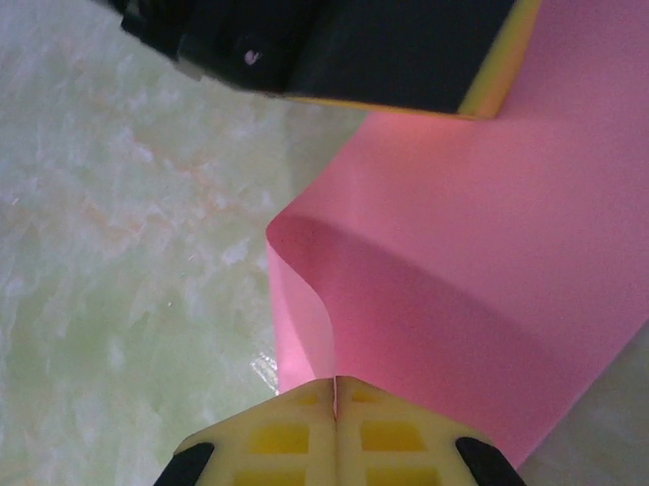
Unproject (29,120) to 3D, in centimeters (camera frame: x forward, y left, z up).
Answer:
(26.3, 20.0, 8.3)

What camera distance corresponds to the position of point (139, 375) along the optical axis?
6.67 inches

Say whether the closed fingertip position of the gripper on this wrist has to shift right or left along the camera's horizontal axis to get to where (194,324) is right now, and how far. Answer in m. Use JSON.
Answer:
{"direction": "left", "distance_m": 0.056}

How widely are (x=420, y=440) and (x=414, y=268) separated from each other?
6.1cm

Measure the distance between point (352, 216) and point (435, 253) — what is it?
3.1 centimetres

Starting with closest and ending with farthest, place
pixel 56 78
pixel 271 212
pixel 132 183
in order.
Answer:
1. pixel 271 212
2. pixel 132 183
3. pixel 56 78

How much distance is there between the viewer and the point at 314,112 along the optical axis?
15.0cm

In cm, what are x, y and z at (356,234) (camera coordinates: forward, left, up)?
(13.3, -1.0, 0.3)

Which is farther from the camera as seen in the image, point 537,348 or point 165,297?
point 165,297

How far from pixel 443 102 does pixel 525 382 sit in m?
0.073

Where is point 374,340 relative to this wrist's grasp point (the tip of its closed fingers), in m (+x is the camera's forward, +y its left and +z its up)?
(0.030, -0.013, 0.006)

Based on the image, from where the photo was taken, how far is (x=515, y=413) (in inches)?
3.99

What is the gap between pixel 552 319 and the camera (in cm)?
10.1

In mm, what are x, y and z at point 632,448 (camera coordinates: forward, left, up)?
(90, -70, -47)

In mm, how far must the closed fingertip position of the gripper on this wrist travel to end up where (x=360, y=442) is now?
29

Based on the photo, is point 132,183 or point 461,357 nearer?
point 461,357

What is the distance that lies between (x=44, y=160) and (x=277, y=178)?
0.184m

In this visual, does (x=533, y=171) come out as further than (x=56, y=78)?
No

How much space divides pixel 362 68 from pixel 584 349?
86 mm

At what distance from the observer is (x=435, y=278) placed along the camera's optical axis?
11.7 centimetres

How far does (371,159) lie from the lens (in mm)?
135

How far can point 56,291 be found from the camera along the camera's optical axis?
0.211m

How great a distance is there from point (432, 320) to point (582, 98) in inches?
2.93

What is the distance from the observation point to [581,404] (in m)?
0.095

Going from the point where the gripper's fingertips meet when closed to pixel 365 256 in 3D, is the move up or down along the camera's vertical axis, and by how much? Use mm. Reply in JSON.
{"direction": "up", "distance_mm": 32}

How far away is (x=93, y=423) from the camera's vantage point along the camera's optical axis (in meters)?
0.177

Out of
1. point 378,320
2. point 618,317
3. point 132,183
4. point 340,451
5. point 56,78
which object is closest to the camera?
point 340,451
